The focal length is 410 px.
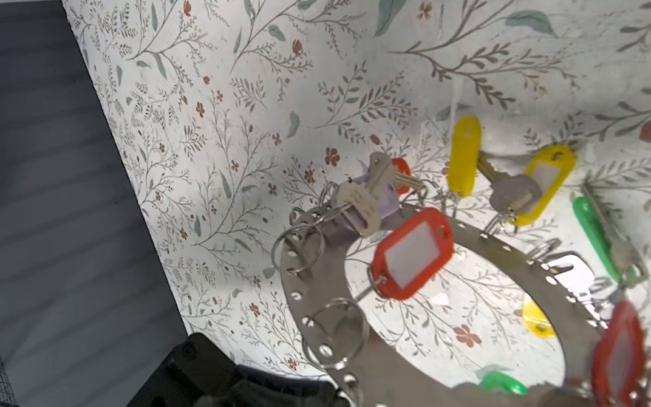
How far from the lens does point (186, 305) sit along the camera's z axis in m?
0.68

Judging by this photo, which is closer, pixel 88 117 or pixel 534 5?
pixel 534 5

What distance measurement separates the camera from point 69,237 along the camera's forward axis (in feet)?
2.15

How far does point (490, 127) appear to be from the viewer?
0.28 metres

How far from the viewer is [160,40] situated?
0.48 metres

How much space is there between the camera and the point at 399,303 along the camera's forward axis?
14.66 inches

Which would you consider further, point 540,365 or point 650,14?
point 540,365

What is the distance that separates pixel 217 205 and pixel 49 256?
358 millimetres

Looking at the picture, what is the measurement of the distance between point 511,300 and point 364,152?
0.14 metres

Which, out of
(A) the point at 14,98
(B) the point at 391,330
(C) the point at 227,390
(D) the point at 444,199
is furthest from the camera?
(A) the point at 14,98

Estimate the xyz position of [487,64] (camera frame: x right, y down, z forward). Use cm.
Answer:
(9.6, -8.0, 26.6)

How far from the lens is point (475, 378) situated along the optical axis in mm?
348

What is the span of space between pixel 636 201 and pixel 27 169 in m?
0.77

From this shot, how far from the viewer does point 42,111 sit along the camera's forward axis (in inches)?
25.62

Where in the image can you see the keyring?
(409, 395)

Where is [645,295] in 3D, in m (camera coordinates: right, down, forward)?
(0.171, 0.047, 0.259)

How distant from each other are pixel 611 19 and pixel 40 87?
786 mm

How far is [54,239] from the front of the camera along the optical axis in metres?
0.64
